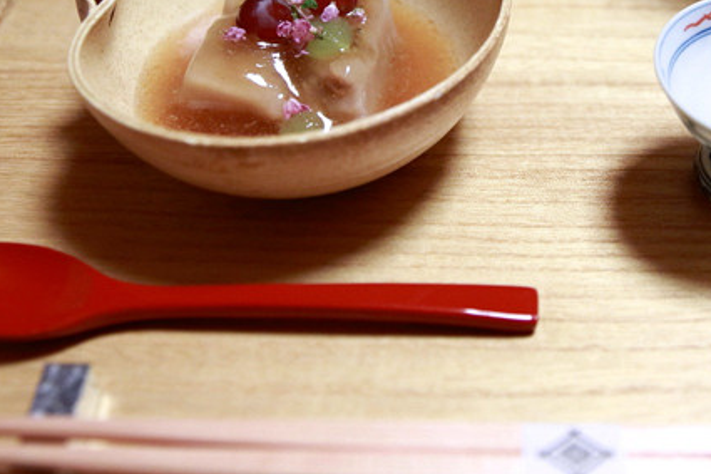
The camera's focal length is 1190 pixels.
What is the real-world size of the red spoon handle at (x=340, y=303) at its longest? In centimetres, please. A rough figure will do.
8 centimetres
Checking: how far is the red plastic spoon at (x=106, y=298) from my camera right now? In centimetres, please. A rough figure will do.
24 centimetres
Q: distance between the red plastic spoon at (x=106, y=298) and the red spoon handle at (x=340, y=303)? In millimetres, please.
47 millimetres
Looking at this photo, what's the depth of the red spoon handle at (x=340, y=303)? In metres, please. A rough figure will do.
0.24 metres
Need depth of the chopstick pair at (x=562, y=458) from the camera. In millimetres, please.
211 millimetres
